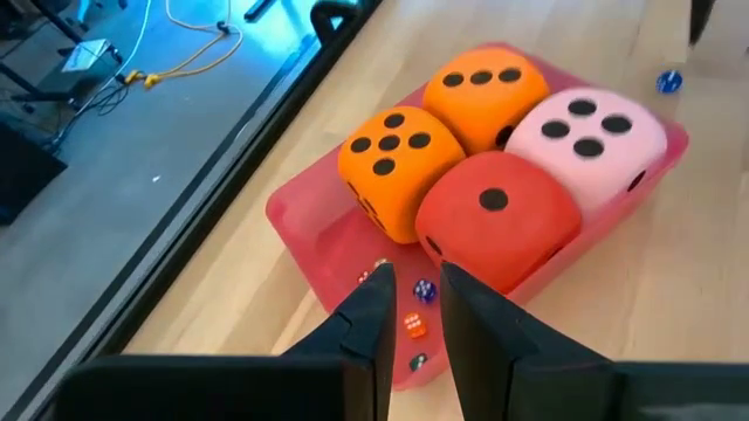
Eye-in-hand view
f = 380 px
Q1. Going by the picture, should the red die seen at (497,218) be shifted right or left to make it more off-centre?
(a) left
(b) right
A1. b

Q2. If the camera had to face the pink die seen at (589,135) squarely, which way would it rotate, left or right?
(a) left
(b) right
A2. b

Q3. To push the pink die seen at (589,135) off the farther of the photo's left and right edges, which side of it do I poke, left or right?
(a) right
(b) left
A3. a

Q4. If the photo is rotated 90 degrees clockwise, which ends up farther left: the red die seen at (497,218) or the pink die seen at (589,135)?
(a) the red die
(b) the pink die
A4. a

Q5. Turn the image a quarter turn anticlockwise: which of the pink die seen at (589,135) or the red die seen at (497,218) is then nearer the left-hand edge?
(a) the pink die
(b) the red die
A5. a

